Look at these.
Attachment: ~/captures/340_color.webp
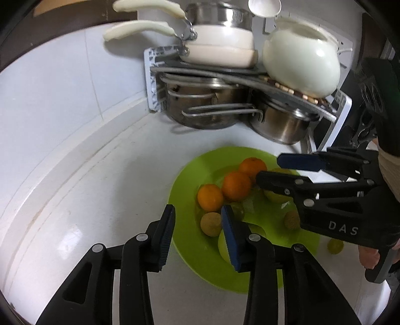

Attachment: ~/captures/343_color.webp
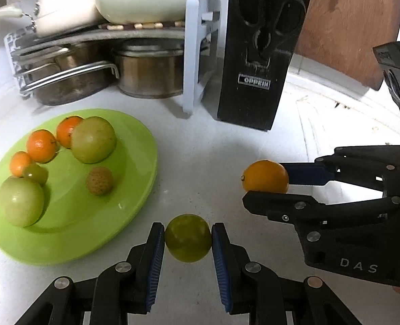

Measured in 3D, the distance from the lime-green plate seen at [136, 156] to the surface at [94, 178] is 5.3 cm.
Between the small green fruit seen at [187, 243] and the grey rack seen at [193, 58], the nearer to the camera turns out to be the small green fruit.
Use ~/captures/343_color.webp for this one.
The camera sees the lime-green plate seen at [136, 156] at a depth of 21.2 cm.
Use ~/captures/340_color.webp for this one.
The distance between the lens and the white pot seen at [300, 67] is 15.3 cm.
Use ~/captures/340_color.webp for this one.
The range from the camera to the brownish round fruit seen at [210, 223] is 16.0 cm.
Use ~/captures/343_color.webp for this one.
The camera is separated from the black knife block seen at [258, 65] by 23.7 cm.
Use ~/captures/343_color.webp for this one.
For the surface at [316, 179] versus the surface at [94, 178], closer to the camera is the surface at [316, 179].
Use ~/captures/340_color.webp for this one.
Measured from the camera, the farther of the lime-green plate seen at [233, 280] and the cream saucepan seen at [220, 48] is the cream saucepan.
